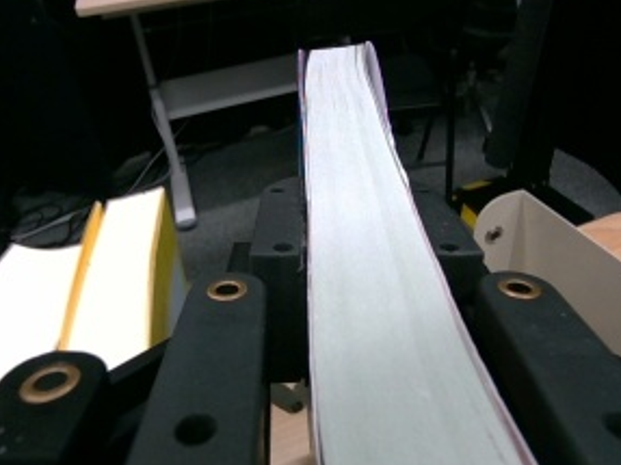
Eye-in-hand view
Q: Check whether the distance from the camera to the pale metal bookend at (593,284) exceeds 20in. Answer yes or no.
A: no
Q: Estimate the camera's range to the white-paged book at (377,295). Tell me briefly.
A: 3.0in, roughly.
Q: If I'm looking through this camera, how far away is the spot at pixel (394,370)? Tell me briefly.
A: About 2.5in.
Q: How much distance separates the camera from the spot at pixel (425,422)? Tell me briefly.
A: Roughly 2.3in.
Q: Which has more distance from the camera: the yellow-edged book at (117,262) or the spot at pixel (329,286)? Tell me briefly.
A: The yellow-edged book at (117,262), I'd say.
